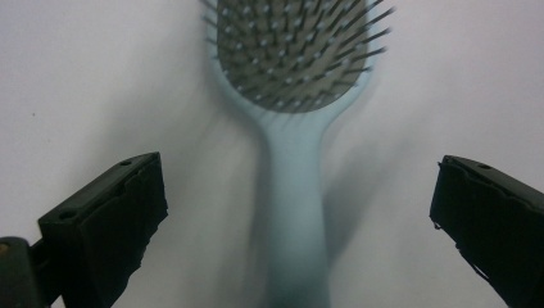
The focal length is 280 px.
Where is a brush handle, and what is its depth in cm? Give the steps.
Pixel: (297, 243)
Edge pixels: (268, 218), (322, 216)
Apparent span = √((322 - 268)² + (218 - 216)²) = 54 px
Actual span ≈ 2.2 cm
Distance = focal length × actual span / apparent span = 280 × 2.2 / 54 = 11.4 cm
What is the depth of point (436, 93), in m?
0.13
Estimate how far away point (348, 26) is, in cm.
10.5
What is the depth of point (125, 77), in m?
0.14
